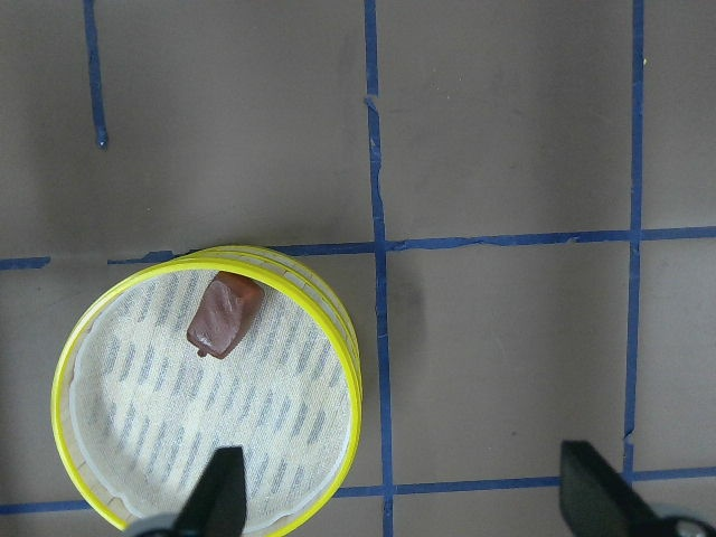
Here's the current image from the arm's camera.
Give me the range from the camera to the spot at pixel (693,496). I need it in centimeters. 50.9 centimeters
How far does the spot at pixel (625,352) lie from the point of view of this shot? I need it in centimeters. 48.8 centimeters
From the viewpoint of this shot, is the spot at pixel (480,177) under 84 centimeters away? yes
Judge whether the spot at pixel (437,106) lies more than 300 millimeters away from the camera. yes
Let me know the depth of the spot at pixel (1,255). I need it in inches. 18.4 inches
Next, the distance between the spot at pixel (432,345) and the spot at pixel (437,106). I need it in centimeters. 21.5 centimeters
